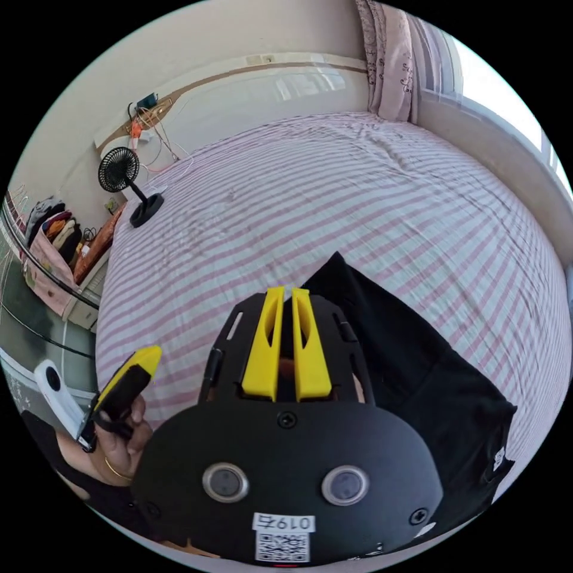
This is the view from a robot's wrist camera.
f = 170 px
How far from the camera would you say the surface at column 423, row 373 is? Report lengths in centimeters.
14.3 centimeters
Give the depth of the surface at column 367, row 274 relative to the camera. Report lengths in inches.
8.4 inches
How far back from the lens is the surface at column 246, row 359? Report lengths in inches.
2.7 inches
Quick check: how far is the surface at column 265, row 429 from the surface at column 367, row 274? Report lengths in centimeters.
21.7 centimeters
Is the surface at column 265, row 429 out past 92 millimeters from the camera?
no
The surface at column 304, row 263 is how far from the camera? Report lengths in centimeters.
23.8 centimeters
